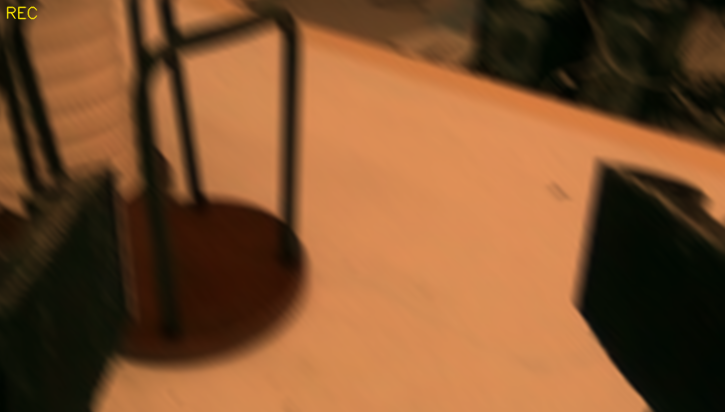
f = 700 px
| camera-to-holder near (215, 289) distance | 29 cm. |
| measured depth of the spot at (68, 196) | 9 cm. |
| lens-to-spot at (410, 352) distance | 28 cm. |
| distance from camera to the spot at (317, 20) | 258 cm. |
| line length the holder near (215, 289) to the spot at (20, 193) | 11 cm. |
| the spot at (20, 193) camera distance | 32 cm. |
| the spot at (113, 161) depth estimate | 33 cm. |
